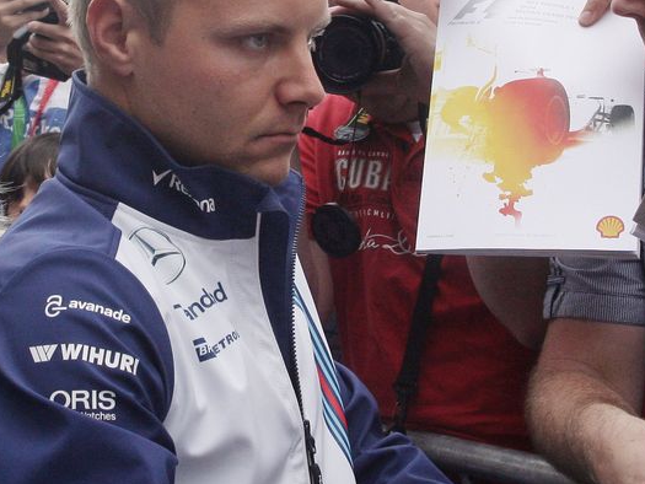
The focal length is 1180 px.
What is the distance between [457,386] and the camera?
8.45 feet

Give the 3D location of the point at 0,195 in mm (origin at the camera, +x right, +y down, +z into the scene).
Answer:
(-1068, -151, 3836)

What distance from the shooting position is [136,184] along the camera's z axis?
5.25 feet

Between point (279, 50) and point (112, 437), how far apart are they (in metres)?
0.61

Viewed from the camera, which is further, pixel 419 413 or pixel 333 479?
pixel 419 413

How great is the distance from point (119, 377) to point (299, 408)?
0.32 metres

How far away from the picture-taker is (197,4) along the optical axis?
1.61 meters

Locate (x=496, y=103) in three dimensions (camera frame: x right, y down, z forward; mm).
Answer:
(313, -250, 2137)

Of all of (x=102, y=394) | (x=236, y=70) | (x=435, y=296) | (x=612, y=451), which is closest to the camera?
(x=102, y=394)

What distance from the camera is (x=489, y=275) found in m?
2.45

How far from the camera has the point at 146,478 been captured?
1335 mm

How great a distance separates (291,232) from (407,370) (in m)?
0.90

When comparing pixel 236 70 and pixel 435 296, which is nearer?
pixel 236 70

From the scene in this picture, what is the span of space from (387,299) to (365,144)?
0.36 m

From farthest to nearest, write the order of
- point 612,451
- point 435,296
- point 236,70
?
point 435,296 → point 612,451 → point 236,70

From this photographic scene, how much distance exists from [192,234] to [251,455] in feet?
1.01

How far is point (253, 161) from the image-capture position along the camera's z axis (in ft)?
5.47

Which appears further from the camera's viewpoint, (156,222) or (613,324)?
(613,324)

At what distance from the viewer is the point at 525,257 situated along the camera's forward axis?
247cm

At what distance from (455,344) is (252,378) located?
42.1 inches

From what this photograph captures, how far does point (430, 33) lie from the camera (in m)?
2.42

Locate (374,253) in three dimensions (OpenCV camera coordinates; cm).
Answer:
(11, 2, 267)

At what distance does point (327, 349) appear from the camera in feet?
6.23
